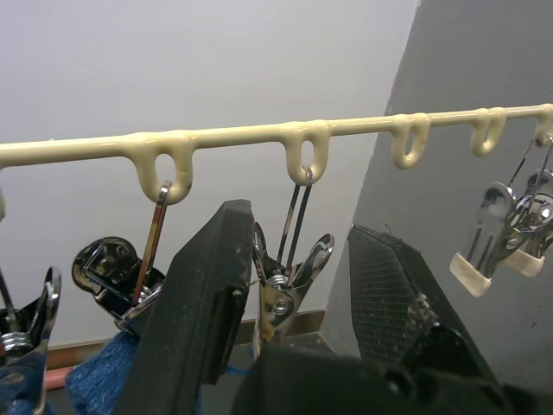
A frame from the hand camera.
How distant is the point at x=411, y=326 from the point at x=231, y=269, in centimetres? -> 3.7 centimetres.
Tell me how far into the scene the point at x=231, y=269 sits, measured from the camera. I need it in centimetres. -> 6.8 centimetres.
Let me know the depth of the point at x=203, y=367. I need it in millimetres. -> 55 millimetres.
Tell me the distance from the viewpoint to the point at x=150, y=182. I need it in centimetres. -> 11.8 centimetres.
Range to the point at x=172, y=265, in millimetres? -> 71 millimetres.
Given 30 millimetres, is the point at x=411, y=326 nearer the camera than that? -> No.
